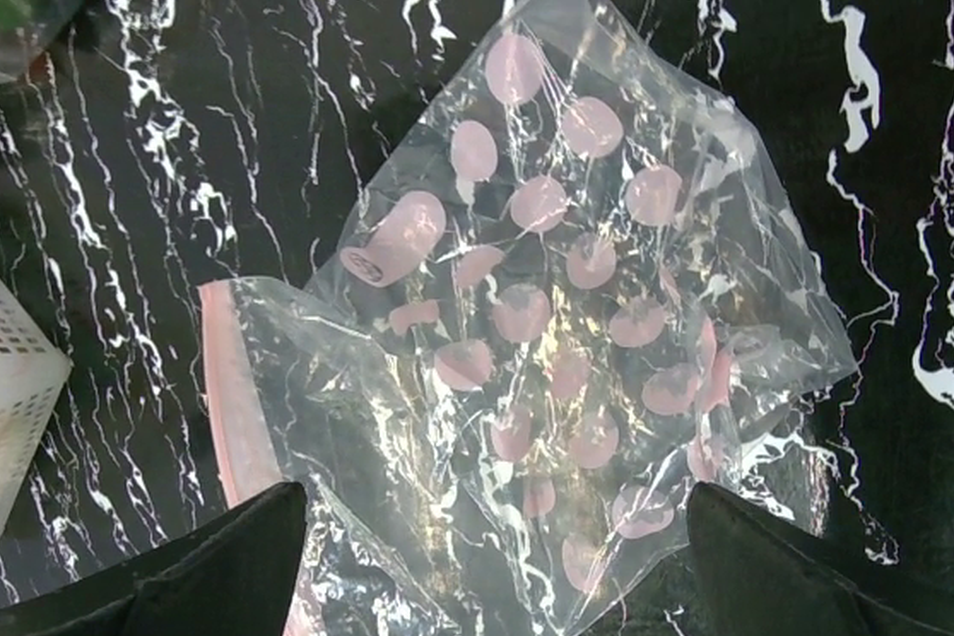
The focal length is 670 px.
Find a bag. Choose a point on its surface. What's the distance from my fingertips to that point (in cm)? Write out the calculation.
Where the fingertips would meet: at (494, 496), depth ≈ 14.9 cm
Bag: at (570, 300), depth ≈ 30.4 cm
Forward = object depth - fingertip depth = 30.4 - 14.9 = 15.5 cm
Right of the fingertips ≈ 3.2 cm
Down from the fingertips ≈ -6.9 cm
Straight-line distance = √(forward² + right² + down²) = √(15.5² + 3.2² + (-6.9)²) = 17.3 cm
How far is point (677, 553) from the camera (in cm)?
34.2
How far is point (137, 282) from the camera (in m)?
0.473
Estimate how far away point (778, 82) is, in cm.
27.0
